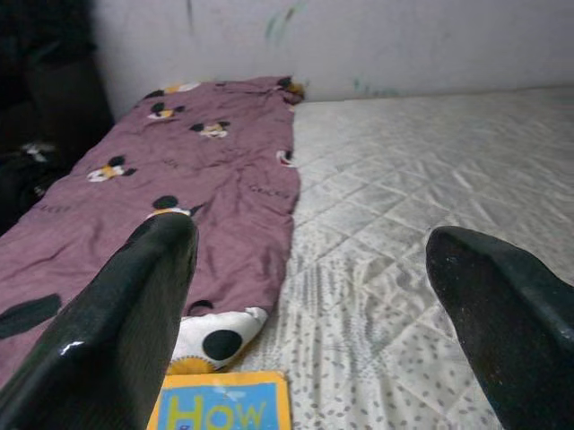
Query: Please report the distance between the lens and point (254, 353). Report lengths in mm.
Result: 483mm
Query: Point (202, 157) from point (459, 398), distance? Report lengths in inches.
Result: 30.5in
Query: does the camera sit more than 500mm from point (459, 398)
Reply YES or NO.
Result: NO
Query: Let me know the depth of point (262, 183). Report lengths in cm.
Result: 83.3cm
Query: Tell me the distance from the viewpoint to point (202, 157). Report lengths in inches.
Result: 37.7in
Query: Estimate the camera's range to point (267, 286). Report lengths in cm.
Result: 53.6cm
